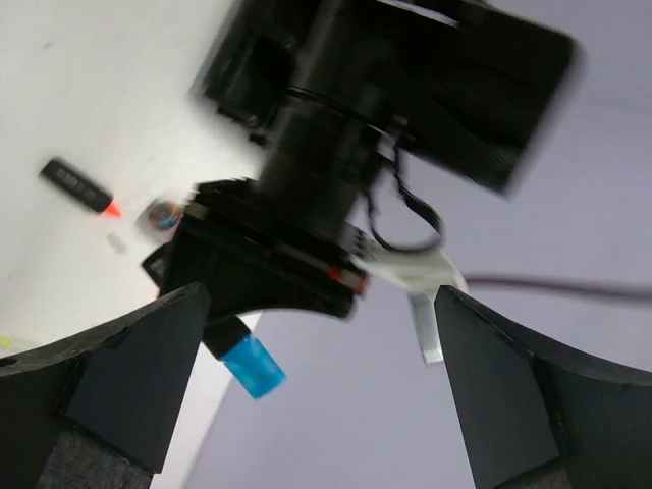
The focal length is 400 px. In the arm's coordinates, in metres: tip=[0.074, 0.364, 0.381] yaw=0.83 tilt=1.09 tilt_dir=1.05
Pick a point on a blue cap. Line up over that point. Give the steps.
Blue cap: at (250, 362)
Spot straight below the gripper: left of the picture
Gap right in the picture: about 0.010 m
Gap up in the picture: about -0.097 m
Picture right, in the arm's axes = (cos(yaw), sin(yaw)) = (cos(0.83), sin(0.83)) = (0.675, 0.738)
Picture up, in the arm's axes = (-sin(yaw), cos(yaw)) = (-0.738, 0.675)
Move = gap right * picture right + gap up * picture up = 0.010 * (0.675, 0.738) + (-0.097) * (-0.738, 0.675) = (0.078, -0.058) m
New position = tip + move = (0.074, 0.364) + (0.078, -0.058) = (0.152, 0.306) m
Length of the move = sqrt(0.078^2 + (-0.058)^2) = 0.097 m
Lined up already (within 0.02 m)? 0.097 >= 0.02, so no
